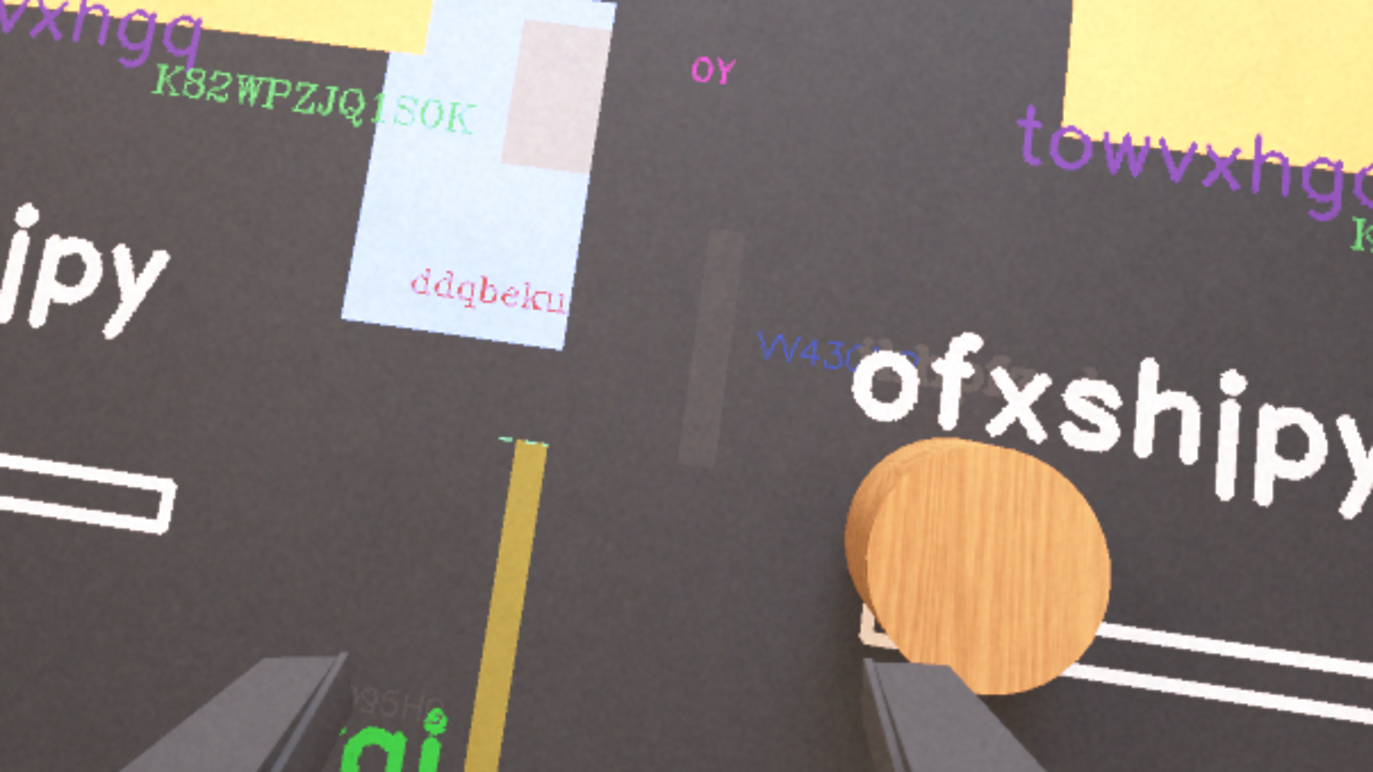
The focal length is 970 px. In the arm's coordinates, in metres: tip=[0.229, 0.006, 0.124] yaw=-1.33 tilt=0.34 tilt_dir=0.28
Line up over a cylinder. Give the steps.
Cylinder: pixel (980, 561)
Where the gripper would land: (663, 513)
Gap right in the picture ≈ 0.071 m
Gap up in the picture ≈ -0.005 m
Picture right, in the arm's axes = (cos(yaw), sin(yaw)) = (cos(-1.33), sin(-1.33)) = (0.238, -0.971)
Picture up, in the arm's axes = (-sin(yaw), cos(yaw)) = (0.971, 0.238)
Move = gap right × picture right + gap up × picture up = 0.071 × (0.238, -0.971) + (-0.005) × (0.971, 0.238) = (0.012, -0.070) m
Target = tip + move = (0.229, 0.006) + (0.012, -0.070) = (0.241, -0.064) m
Length of the move = √(0.012² + (-0.070)²) = 0.071 m
Lined up to begin with (within 0.02 m)? 0.071 ≥ 0.02, so no
